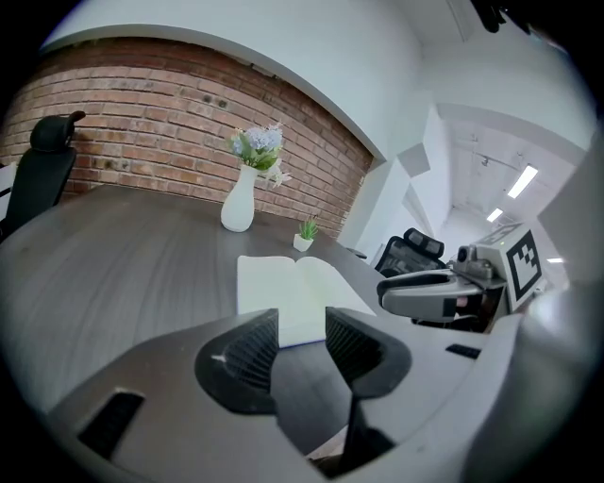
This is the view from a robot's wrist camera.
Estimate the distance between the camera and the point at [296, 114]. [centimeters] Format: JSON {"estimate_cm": 61.0}
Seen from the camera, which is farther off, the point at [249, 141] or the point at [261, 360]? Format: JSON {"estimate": "point at [249, 141]"}
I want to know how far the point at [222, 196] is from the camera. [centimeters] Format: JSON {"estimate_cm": 63.8}
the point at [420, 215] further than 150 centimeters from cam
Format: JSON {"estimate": true}
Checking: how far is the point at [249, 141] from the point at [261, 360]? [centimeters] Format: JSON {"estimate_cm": 39.8}
